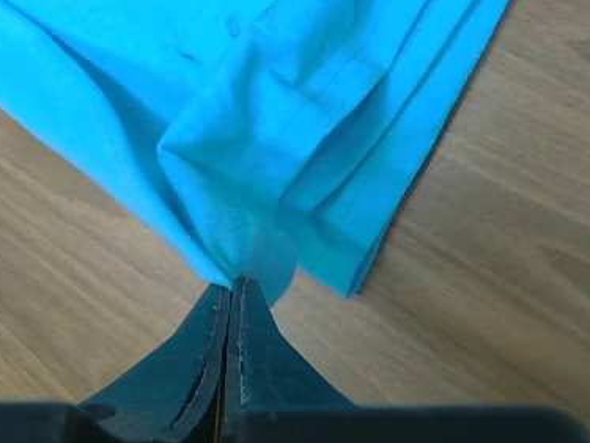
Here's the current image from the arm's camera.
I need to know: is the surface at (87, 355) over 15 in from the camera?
nope
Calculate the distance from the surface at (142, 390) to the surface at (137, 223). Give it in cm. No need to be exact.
18
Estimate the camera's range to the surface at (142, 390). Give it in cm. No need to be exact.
8
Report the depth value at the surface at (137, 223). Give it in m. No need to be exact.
0.26
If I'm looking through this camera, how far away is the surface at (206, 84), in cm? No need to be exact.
22
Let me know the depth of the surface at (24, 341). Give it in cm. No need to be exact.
29
